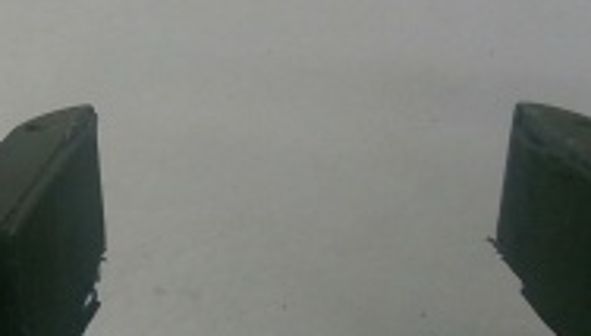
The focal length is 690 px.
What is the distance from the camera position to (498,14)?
17.9cm

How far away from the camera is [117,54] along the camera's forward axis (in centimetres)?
18.5

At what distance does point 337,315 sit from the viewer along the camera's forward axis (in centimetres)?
14.1

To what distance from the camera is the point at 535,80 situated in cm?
16.6

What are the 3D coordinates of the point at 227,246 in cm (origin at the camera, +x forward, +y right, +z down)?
(15.1, -1.5, 1.7)

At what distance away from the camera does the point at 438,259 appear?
0.478 feet

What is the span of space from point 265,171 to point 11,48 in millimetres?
88

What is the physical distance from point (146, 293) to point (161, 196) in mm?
24

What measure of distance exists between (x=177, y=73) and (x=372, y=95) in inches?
2.03

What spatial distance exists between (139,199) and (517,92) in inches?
3.65

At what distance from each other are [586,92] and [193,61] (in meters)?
0.097

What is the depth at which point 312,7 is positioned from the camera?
0.187m

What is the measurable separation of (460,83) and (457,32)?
0.016 meters

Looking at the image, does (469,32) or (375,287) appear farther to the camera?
(469,32)

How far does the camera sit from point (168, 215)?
6.17 inches

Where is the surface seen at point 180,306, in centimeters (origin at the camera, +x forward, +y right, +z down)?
(14.4, -2.5, 2.9)

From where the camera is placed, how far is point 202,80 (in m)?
0.178

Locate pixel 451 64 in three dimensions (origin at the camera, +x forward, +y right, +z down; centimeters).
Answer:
(17.2, 3.8, -2.6)

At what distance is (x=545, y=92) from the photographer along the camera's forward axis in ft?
0.537

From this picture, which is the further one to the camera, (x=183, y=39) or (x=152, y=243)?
(x=183, y=39)
